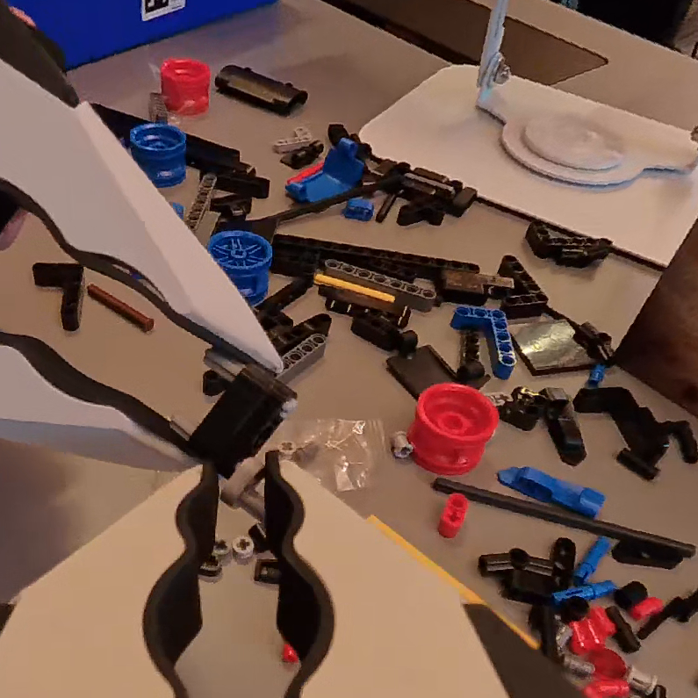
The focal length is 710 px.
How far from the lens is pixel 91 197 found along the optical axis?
14.4 cm

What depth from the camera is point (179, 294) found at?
14.7 cm

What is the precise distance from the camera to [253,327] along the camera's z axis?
6.23 inches

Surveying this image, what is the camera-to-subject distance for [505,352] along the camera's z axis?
0.339 metres

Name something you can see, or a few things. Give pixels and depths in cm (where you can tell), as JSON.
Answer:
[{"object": "grey table", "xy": [34, 512], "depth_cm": 23.2}, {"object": "block", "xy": [240, 416], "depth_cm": 14.7}, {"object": "grey pin", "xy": [240, 487]}, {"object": "red wheel hub", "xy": [452, 425], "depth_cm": 28.5}]
